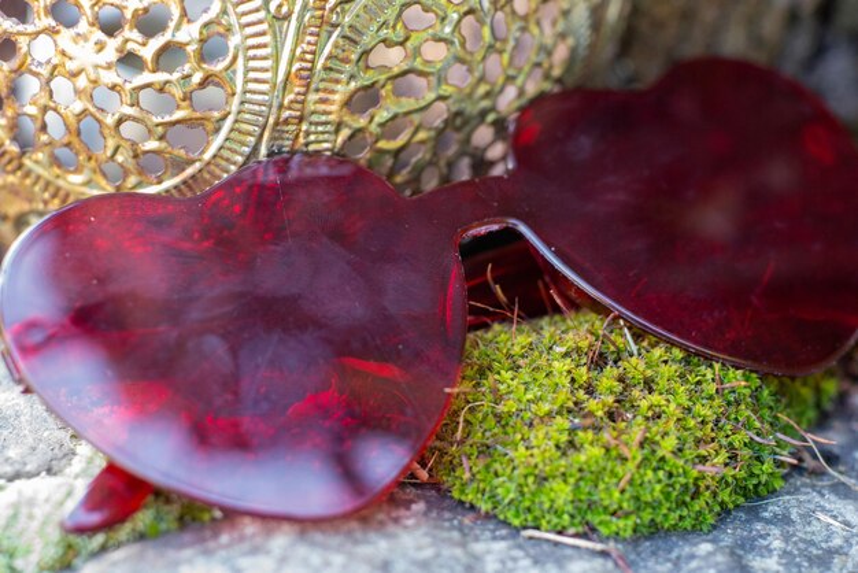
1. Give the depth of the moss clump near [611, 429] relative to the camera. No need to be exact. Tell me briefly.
7 inches, roughly.
